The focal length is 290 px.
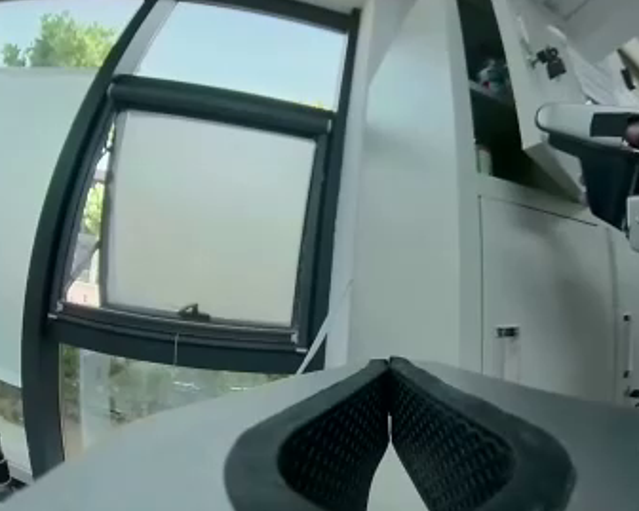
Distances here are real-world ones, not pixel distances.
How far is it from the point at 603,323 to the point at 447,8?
55.6cm

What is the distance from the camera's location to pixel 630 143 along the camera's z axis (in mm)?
121

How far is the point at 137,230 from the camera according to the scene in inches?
40.21

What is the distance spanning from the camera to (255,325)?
3.477ft

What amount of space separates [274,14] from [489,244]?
4.737 ft

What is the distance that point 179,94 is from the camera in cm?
92.4

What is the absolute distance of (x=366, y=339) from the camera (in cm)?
52.5

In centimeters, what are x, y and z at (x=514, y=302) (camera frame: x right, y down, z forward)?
(21.2, 5.9, 27.3)

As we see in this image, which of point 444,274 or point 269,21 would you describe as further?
point 269,21

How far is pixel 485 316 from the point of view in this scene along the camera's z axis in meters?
0.265

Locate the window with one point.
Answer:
(208,215)

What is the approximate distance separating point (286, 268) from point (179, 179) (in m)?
0.518

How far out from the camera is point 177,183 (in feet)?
3.373

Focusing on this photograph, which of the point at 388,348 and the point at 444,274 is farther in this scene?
the point at 388,348

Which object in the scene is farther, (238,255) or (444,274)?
(238,255)

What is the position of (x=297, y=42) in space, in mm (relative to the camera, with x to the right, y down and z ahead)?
(-135, -953, 1106)

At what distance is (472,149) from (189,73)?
120.8 cm

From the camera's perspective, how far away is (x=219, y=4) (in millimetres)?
1064
